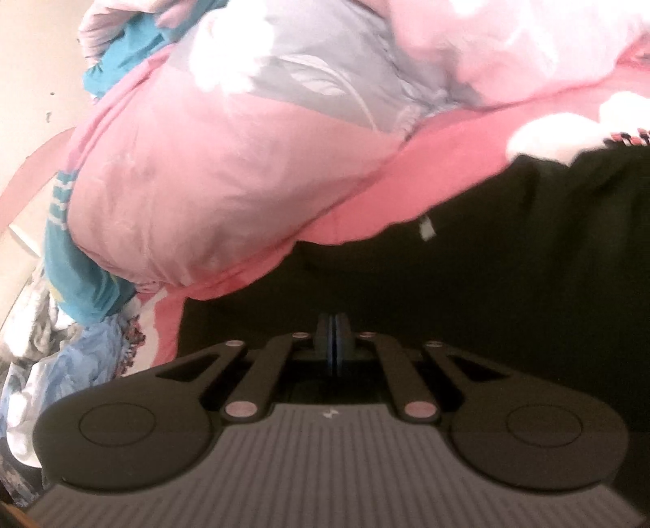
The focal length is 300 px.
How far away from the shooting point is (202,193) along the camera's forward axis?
0.24 meters

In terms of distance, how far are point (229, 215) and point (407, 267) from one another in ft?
0.50

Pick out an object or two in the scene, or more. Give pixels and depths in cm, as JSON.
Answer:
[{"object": "black cloth", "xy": [508, 260], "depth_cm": 14.9}, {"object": "small white label", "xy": [427, 230], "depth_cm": 20.1}]

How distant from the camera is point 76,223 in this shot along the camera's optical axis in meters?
0.28

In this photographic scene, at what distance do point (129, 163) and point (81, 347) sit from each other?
14.38 inches

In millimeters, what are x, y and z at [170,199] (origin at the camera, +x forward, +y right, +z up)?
(247, -145, 47)

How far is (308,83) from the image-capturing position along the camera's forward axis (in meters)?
0.21

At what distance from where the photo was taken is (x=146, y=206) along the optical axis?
0.25 metres

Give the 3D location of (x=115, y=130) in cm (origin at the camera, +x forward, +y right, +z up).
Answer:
(26.5, -24.8, 14.0)

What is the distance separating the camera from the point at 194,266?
28.5cm

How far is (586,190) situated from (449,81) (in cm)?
16.9

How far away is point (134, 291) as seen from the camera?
0.43 m

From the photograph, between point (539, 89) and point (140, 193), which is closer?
point (539, 89)

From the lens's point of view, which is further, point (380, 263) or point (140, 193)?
point (140, 193)

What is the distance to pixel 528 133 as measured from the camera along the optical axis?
0.20m

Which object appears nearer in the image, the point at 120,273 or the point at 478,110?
the point at 478,110

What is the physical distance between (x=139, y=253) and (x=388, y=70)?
30.4 centimetres

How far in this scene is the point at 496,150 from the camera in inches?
8.37
